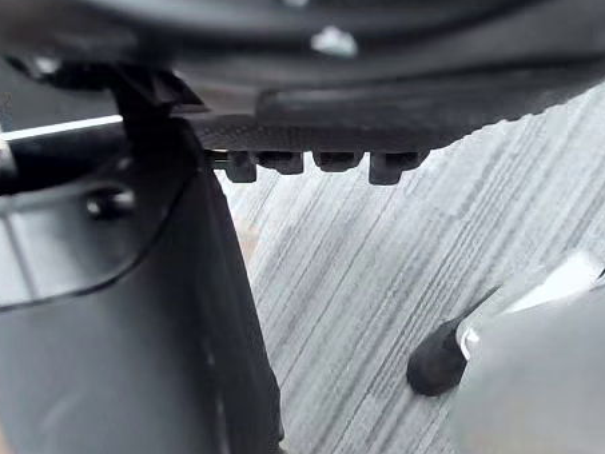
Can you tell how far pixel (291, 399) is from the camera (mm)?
about 576 mm

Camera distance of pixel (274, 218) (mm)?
about 640 mm

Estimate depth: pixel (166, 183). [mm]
about 51 mm

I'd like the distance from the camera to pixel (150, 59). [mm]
about 48 mm

